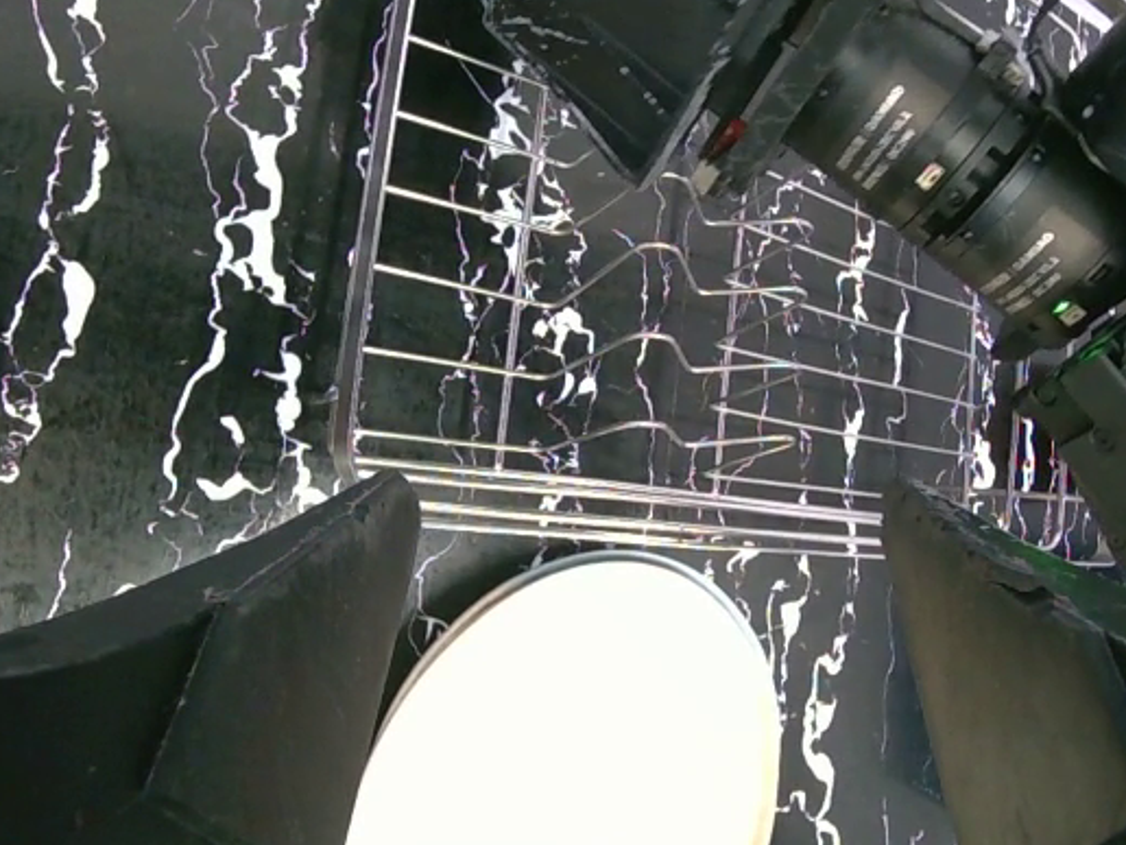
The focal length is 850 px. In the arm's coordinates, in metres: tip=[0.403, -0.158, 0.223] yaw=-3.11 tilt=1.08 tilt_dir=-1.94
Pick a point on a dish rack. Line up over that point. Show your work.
Dish rack: at (590, 359)
Going straight down, the gripper lands at: (329, 476)
Error right in the image ≈ 0.111 m
Error up in the image ≈ 0.054 m
Image right, in the arm's axes = (cos(yaw), sin(yaw)) = (cos(-3.11), sin(-3.11)) = (-1.000, -0.032)
Image up, in the arm's axes = (-sin(yaw), cos(yaw)) = (0.032, -1.000)
Move = error right × image right + error up × image up = 0.111 × (-1.000, -0.032) + 0.054 × (0.032, -1.000) = (-0.109, -0.058) m
New position = tip + move = (0.403, -0.158) + (-0.109, -0.058) = (0.294, -0.216) m
Length of the move = √((-0.109)² + (-0.058)²) = 0.123 m
Lined up already (within 0.02 m)? 0.123 ≥ 0.02, so no
